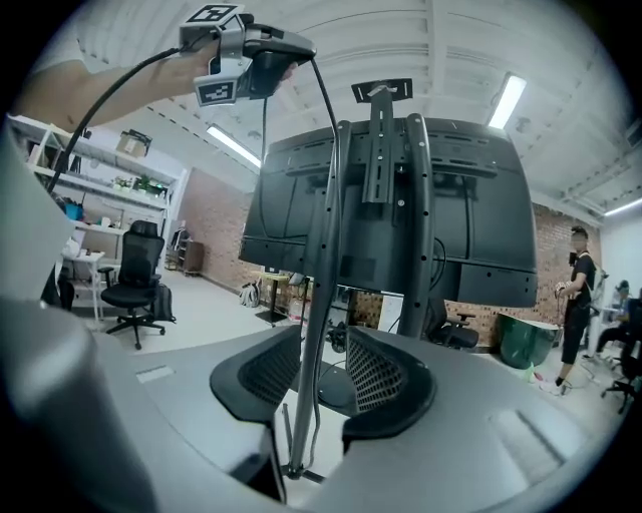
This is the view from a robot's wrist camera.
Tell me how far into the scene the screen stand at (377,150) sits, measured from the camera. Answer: Around 359mm.
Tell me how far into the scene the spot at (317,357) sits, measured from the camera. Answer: Around 325mm.
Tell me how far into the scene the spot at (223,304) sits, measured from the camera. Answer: Around 2320mm.
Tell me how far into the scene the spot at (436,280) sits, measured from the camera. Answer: Around 333mm.
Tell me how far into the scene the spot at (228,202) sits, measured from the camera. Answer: Around 3422mm.
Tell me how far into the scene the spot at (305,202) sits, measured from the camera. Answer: Around 537mm.
